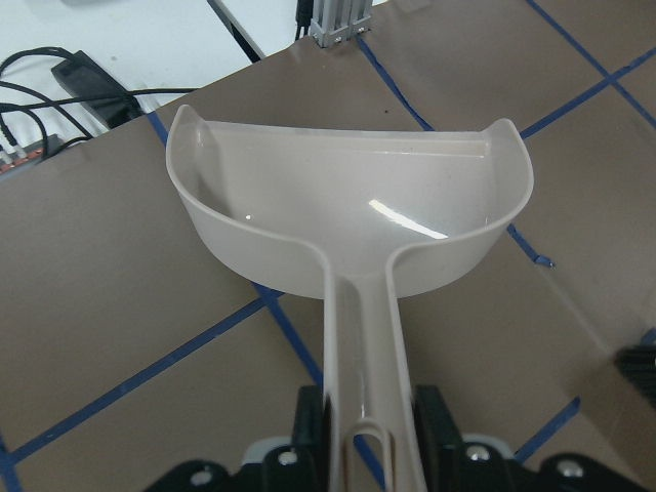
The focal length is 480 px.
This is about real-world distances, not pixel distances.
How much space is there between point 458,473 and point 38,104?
23.52 inches

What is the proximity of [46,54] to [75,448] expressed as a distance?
475 millimetres

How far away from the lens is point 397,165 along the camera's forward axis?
29.7 cm

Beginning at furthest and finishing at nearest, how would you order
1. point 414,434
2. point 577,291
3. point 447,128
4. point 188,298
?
point 447,128
point 577,291
point 188,298
point 414,434

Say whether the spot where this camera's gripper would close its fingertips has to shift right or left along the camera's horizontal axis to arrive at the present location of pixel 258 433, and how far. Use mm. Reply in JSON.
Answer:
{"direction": "left", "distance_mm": 73}

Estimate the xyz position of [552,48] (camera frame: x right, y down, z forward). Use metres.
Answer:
(0.276, -0.247, 0.589)

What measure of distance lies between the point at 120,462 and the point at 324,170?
0.288 metres

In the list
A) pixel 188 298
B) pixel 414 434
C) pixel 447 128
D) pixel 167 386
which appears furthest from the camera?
pixel 447 128

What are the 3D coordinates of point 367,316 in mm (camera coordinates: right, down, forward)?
(14, 27, 185)

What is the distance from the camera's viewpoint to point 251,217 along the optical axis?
0.283 m

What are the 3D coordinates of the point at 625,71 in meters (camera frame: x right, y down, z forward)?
(0.365, -0.219, 0.586)

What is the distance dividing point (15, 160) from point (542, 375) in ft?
1.869

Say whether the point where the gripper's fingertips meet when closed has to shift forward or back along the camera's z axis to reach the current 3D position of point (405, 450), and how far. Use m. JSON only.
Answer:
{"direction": "back", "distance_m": 0.023}

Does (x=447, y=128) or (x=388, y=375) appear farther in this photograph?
(x=447, y=128)

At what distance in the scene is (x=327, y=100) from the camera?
528 millimetres

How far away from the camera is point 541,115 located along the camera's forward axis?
549 mm

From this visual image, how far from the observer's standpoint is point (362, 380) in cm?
16.7

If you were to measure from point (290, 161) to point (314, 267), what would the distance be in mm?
114

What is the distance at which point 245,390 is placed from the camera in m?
0.410

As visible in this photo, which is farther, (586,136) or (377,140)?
(586,136)

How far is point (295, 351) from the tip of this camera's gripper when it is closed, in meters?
0.272

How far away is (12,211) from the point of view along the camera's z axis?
449 millimetres

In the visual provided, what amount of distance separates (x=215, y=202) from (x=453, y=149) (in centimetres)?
14.9

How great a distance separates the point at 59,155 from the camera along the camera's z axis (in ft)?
1.556

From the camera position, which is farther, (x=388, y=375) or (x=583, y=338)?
(x=583, y=338)

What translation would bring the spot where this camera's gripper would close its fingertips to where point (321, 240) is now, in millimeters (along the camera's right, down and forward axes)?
(-18, -62, 125)

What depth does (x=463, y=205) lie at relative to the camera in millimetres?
282
